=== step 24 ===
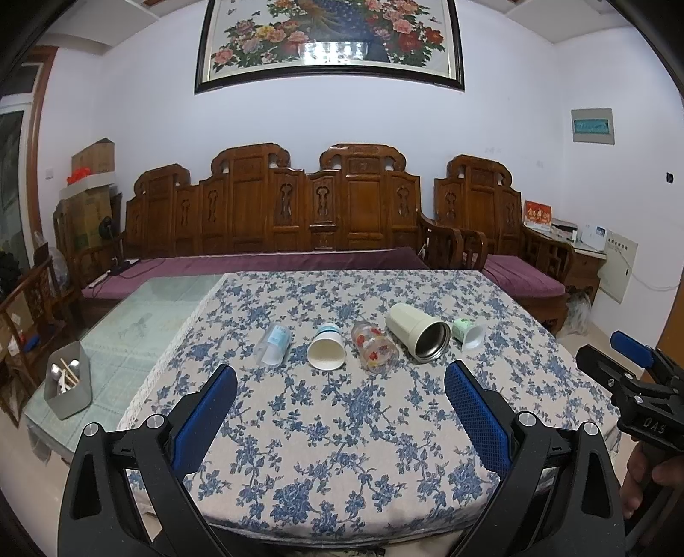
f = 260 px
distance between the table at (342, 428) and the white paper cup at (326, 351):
6 in
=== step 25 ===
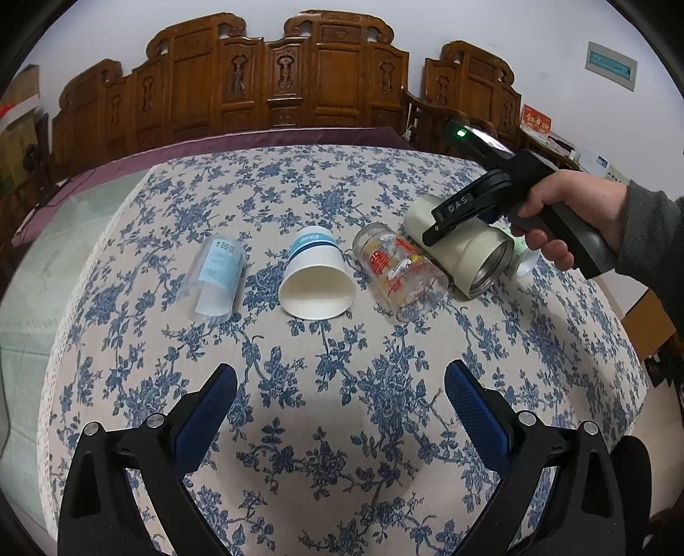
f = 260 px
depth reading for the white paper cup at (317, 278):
9 in
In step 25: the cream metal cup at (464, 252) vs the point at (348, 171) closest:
The cream metal cup at (464, 252)
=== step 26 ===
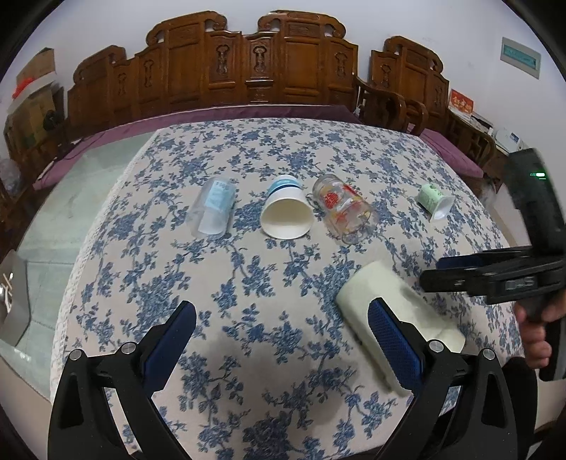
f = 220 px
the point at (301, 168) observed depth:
17 in
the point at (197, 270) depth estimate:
11 in
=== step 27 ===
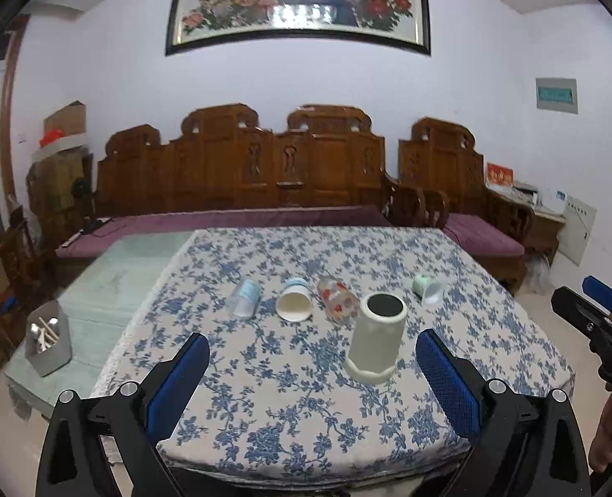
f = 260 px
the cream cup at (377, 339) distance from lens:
13 in
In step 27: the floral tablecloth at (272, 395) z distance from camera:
14 in
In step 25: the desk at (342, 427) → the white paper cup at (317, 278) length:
5 in
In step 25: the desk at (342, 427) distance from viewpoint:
8 in
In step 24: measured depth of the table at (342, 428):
14 in
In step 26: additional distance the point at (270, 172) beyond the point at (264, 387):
9 in
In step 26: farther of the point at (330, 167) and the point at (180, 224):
The point at (330, 167)
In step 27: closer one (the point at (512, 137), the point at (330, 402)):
The point at (330, 402)
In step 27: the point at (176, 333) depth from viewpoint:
18 in
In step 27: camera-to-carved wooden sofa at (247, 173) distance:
60 in
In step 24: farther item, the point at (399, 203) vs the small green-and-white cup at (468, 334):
The point at (399, 203)
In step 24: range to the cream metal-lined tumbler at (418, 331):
18 in
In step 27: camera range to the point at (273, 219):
54 in
